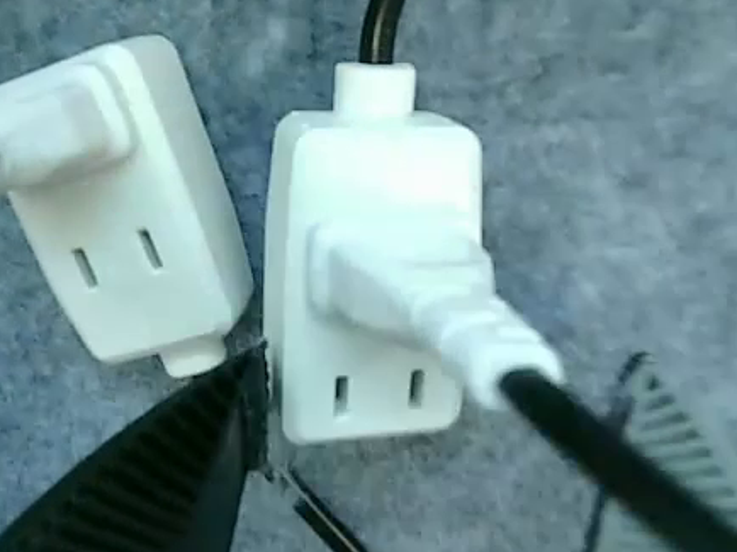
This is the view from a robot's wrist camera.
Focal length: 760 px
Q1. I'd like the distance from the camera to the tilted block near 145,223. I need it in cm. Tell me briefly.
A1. 11.2 cm.

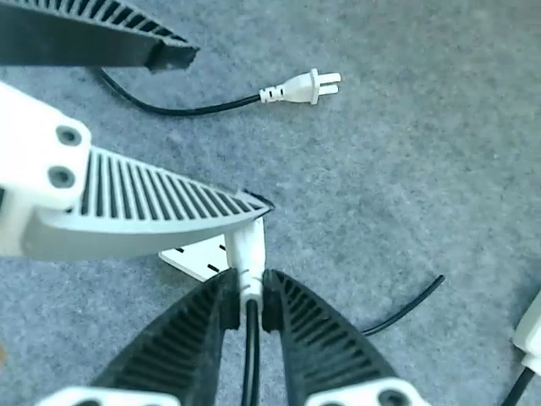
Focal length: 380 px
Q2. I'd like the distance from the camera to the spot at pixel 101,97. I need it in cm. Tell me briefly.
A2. 23.6 cm.

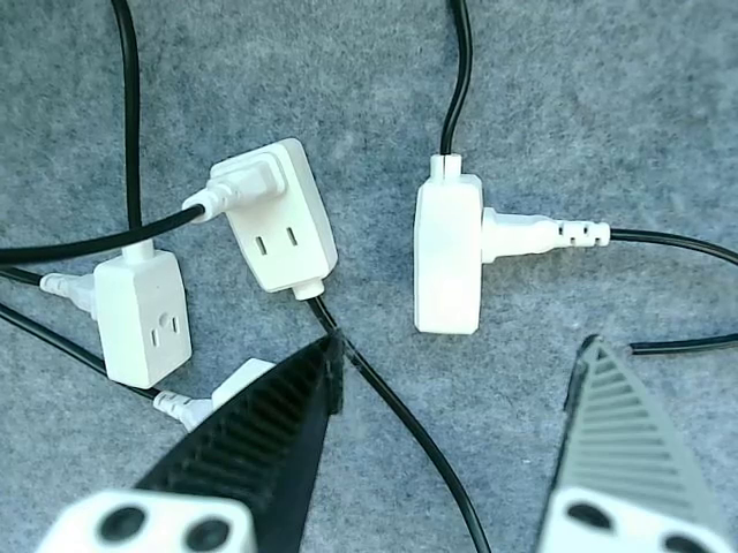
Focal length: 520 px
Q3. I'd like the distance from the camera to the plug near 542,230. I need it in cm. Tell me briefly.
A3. 15.8 cm.

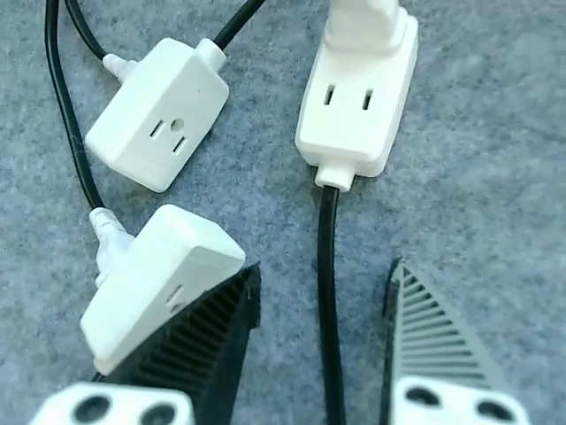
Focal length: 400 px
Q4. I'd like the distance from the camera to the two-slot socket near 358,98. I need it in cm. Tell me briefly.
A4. 13.6 cm.

